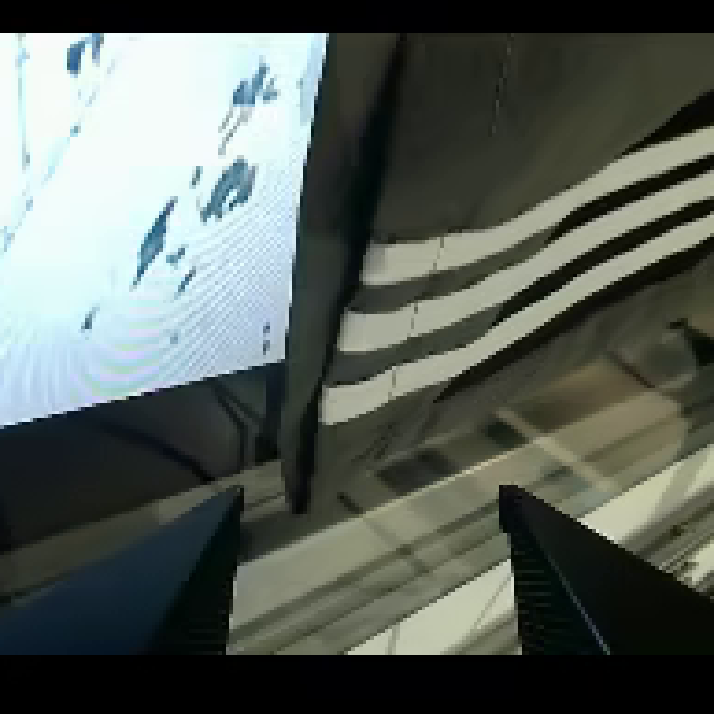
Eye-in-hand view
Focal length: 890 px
How far into the scene is pixel (501, 86), counting from the camera?
=> It's 211 mm away.
I'd like the distance from the camera to pixel (412, 57).
=> 188 mm or so.
closest to cam between pixel (523, 164) and pixel (308, 275)?
=> Pixel (308, 275).
If you measured straight from pixel (523, 164) to pixel (501, 86) with a ruler, what would you get?
=> About 30 mm apart.
Determine whether pixel (360, 393) is positioned farther from the camera than pixel (416, 138). Yes or no?
=> Yes
